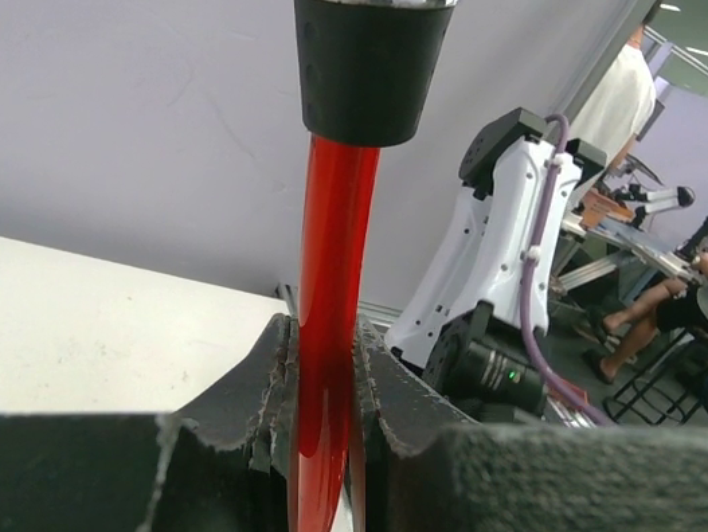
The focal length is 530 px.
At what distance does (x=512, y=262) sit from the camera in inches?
16.41

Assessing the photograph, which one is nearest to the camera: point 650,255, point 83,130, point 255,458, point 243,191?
point 255,458

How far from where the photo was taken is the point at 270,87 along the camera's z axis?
2.263ft

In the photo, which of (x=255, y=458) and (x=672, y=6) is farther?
(x=672, y=6)

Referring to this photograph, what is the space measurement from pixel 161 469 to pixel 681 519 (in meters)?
0.036

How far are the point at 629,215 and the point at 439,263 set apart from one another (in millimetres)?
3092

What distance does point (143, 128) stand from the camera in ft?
2.208

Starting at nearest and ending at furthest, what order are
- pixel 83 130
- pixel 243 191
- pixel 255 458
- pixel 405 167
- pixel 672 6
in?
pixel 255 458 < pixel 83 130 < pixel 243 191 < pixel 405 167 < pixel 672 6

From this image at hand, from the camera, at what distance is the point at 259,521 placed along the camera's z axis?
7.1cm

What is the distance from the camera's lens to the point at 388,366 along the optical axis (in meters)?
0.102

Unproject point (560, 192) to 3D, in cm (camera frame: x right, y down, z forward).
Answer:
(17.6, -6.2, 45.6)

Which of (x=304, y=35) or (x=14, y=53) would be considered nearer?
(x=304, y=35)

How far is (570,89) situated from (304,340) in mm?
836

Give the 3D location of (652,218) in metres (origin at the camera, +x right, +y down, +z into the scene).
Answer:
(1.865, -0.299, 3.369)

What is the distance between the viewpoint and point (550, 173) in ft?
1.483

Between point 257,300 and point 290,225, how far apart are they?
128mm

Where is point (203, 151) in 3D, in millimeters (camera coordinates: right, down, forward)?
(-207, -158, 713)

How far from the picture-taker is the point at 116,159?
0.685 metres

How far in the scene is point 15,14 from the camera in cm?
56.3

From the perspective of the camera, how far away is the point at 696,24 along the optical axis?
12.341 ft

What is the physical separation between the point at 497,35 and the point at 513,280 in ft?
1.548

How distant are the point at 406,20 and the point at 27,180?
0.739 m

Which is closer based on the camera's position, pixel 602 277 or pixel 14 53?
pixel 14 53
